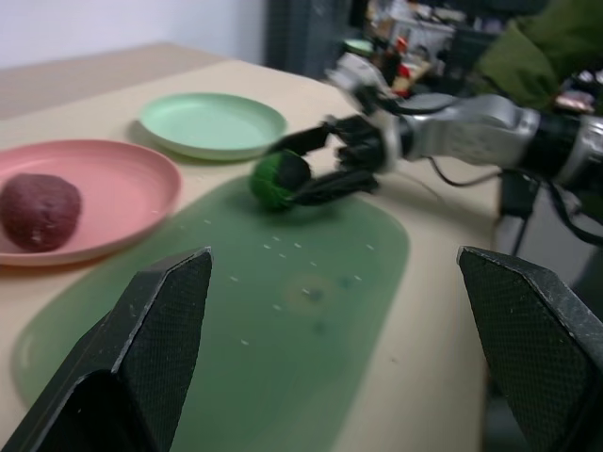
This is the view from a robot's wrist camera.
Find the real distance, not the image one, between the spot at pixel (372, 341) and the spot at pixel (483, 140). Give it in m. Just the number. 0.225
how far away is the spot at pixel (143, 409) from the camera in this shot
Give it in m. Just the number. 0.061
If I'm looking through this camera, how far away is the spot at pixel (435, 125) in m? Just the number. 0.364
